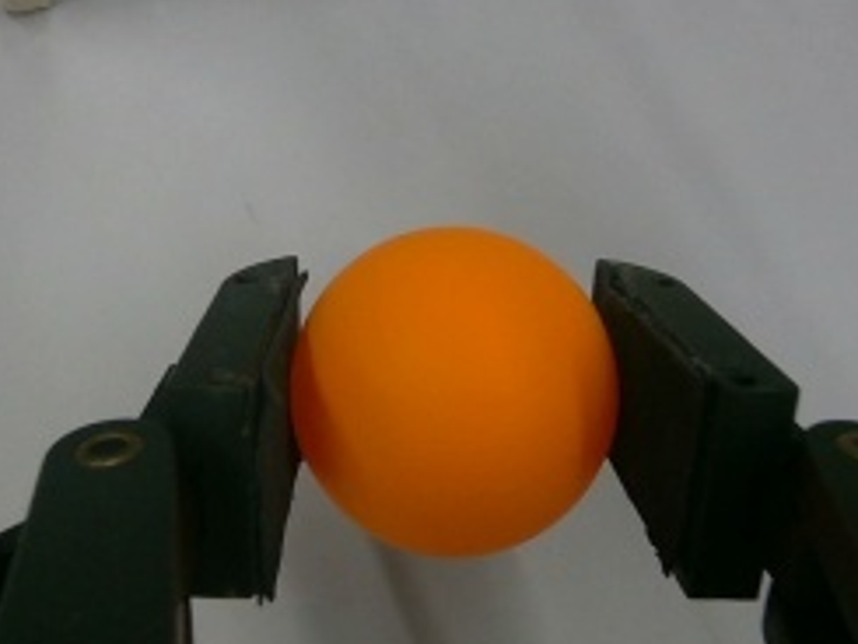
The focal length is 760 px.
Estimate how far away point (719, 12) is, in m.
0.18
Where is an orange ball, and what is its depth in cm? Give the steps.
Position in the image: (453, 369)
Edge pixels: (453, 229), (453, 554)
Size in the image = 554 - 229 = 325 px
Actual size ~ 3.2 cm
Depth = focal length * actual size / size in the image = 760 * 3.2 / 325 = 7.5 cm
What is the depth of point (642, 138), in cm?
16.3
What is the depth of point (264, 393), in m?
0.07
